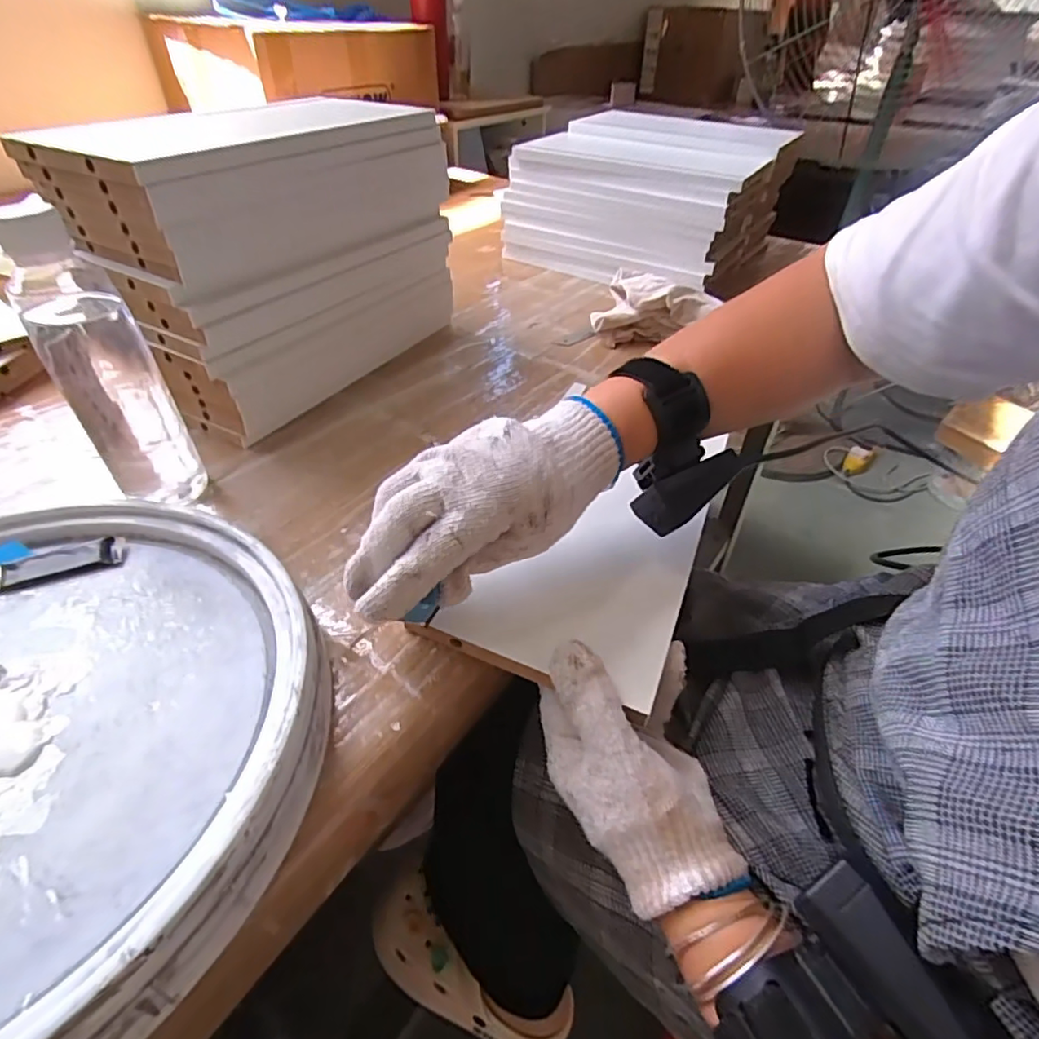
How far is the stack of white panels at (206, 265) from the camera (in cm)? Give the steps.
Edges: (5, 151), (447, 154)
Actual size ≈ 39.8 cm
Size in pixels = √((447 − 5)² + (154 − 151)²) = 442 px
Focal length ≈ 580 px
Depth = focal length × actual size / size in pixels = 580 × 39.8 / 442 = 52.2 cm
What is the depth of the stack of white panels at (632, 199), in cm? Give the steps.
Edges: (504, 190), (774, 220)
Actual size ≈ 38.7 cm
Size in pixels = √((774 − 504)² + (220 − 190)²) = 272 px
Depth = focal length × actual size / size in pixels = 580 × 38.7 / 272 = 82.5 cm
